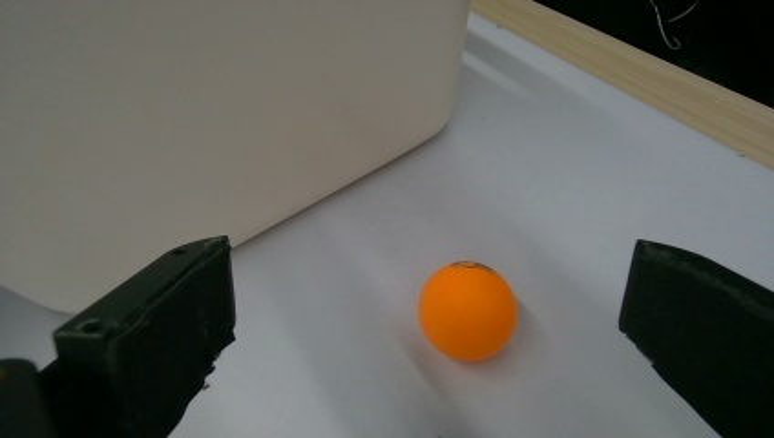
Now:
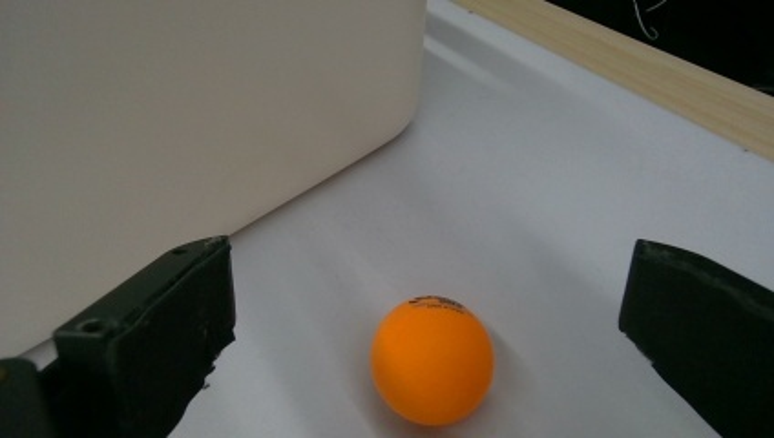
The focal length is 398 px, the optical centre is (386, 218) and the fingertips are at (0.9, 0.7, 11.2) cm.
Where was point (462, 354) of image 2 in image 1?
[492, 305]
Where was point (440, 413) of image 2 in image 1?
[472, 351]
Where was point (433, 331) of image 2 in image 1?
[470, 286]
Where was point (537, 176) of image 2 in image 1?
[557, 178]
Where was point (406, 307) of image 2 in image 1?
[447, 269]
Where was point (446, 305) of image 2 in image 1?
[480, 267]
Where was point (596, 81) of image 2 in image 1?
[611, 92]
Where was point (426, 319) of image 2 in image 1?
[464, 277]
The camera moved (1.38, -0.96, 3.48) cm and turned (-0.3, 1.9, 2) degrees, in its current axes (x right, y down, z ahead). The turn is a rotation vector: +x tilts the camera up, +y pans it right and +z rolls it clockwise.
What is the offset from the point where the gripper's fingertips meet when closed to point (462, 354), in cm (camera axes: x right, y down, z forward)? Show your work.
Same point in image 1: (492, 305)
Lens distortion: small
With the camera's turn undone = (492, 305) rotated by (0.3, -1.9, -2) degrees = (481, 299)
Parallax in y = 299 − 354 = -55 px
Pixels from centre = 299 − 218 = 81 px
Depth = (focal length × move down − pixels from centre × move ahead) ÷ parallax = (398 × (-0.96) − 81 × 3.48) ÷ (-55) = (-382.08 − 281.88) ÷ (-55) = -663.96 ÷ (-55) = 12.1 cm
Right of the camera = (x − centre x) × depth ÷ focal length = (462 − 386) × 12.1 ÷ 398 = 2.3 cm
Down from the camera = (y − centre y) × depth ÷ focal length = (354 − 218) × 12.1 ÷ 398 = 4.1 cm
From the fingertips = (right, down, depth) − fingertips = (2.3, 4.1, 12.1) − (0.9, 0.7, 11.2) = (1.4, 3.4, 0.9) cm
Between the fingers? no
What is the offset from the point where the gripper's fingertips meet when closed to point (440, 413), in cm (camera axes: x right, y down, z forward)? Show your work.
Same point in image 1: (472, 351)
Lens distortion: small
With the camera's turn undone = (472, 351) rotated by (0.3, -1.9, -2) degrees = (463, 345)
Parallax in y = 345 − 413 = -68 px
Pixels from centre = 345 − 218 = 127 px
Depth = (focal length × move down − pixels from centre × move ahead) ÷ parallax = (398 × (-0.96) − 127 × 3.48) ÷ (-68) = (-382.08 − 441.96) ÷ (-68) = -824.04 ÷ (-68) = 12.1 cm
Right of the camera = (x − centre x) × depth ÷ focal length = (440 − 386) × 12.1 ÷ 398 = 1.6 cm
Down from the camera = (y − centre y) × depth ÷ focal length = (413 − 218) × 12.1 ÷ 398 = 5.9 cm
From the fingertips = (right, down, depth) − fingertips = (1.6, 5.9, 12.1) − (0.9, 0.7, 11.2) = (0.7, 5.2, 0.9) cm
Between the fingers? no
